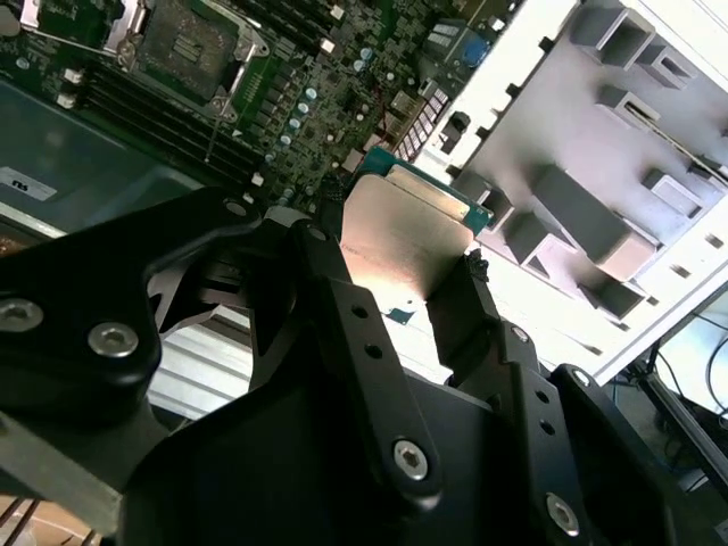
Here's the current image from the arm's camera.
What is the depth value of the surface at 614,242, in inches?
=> Approx. 11 in.
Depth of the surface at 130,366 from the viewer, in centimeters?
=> Approx. 6 cm.
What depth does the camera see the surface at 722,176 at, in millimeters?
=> Approx. 371 mm.
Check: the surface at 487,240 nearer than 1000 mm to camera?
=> Yes.
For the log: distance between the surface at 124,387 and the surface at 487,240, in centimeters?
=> Approx. 40 cm.
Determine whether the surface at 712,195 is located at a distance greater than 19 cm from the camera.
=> Yes.
